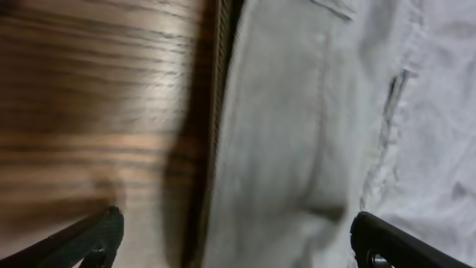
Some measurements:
Query: Please check if the fingers are aligned to the cloth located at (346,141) within 4 cm. Write 1 for yes and 0 for no.
Result: 0
Query: Estimate the distance between the camera and the cloth. Use centimeters. No need to be exact. Use a full sentence.
Result: Looking through the camera, the cloth is about 15 cm away.
